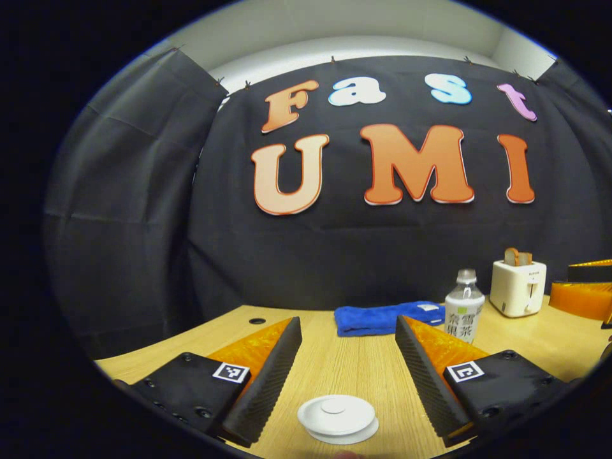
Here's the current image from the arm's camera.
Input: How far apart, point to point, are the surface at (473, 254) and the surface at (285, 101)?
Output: Approximately 103.6 cm.
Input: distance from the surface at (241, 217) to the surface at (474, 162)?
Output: approx 88.7 cm
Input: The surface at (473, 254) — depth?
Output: Close to 46.0 cm.
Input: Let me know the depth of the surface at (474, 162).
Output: Roughly 46.5 cm from the viewpoint.
